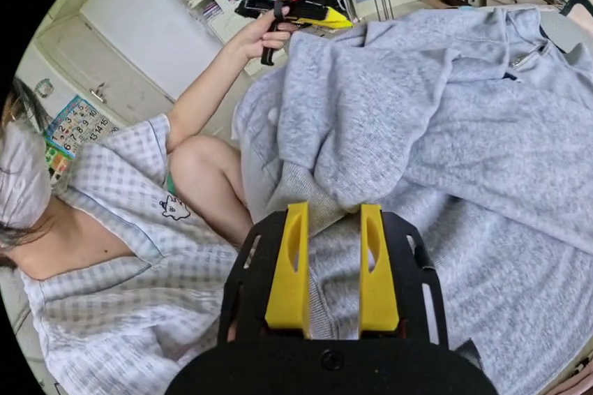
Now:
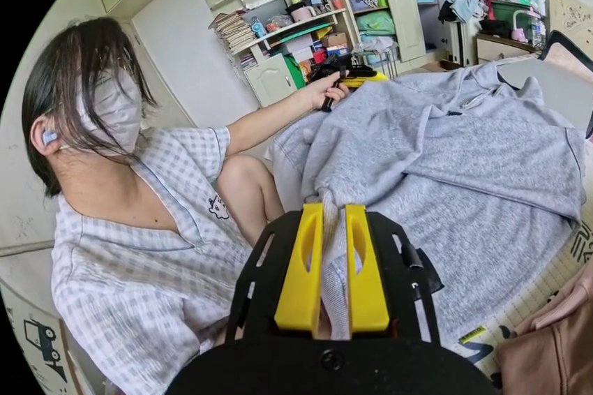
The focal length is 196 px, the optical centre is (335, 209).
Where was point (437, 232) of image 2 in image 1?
[496, 311]
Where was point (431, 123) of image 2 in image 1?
[483, 89]
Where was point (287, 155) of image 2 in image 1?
[254, 140]
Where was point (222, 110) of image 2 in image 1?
[191, 69]
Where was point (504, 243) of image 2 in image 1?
[564, 319]
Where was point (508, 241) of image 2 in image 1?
[569, 315]
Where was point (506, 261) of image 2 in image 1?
[558, 342]
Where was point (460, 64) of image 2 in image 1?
[464, 1]
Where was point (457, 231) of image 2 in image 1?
[521, 308]
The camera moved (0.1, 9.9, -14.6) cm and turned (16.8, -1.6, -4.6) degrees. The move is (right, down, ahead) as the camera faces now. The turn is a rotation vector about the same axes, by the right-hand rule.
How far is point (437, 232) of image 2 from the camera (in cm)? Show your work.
Same point in image 1: (496, 311)
Lens distortion: too large to triangulate
Depth by eye ~ 23.0 cm
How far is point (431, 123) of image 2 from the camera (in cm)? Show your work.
Same point in image 1: (483, 89)
Lens distortion: too large to triangulate
Depth by eye ~ 35.4 cm
